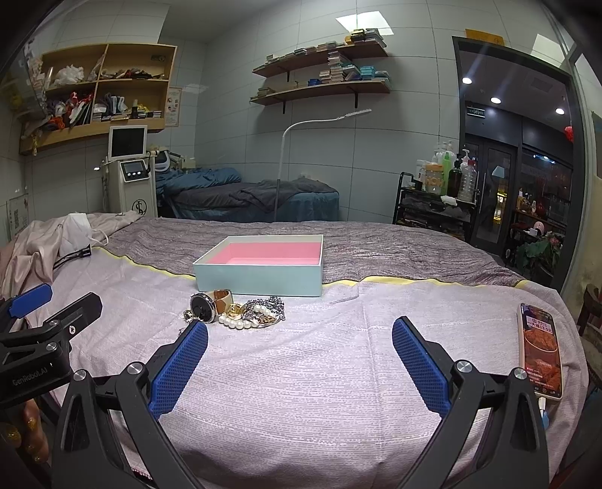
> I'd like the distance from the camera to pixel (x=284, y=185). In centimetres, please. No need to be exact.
121 cm
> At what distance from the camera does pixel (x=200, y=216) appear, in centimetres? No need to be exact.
153 cm
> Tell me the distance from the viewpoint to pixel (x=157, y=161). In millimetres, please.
2056 mm
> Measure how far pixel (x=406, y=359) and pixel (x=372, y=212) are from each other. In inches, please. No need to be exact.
62 in
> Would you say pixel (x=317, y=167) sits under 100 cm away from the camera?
No
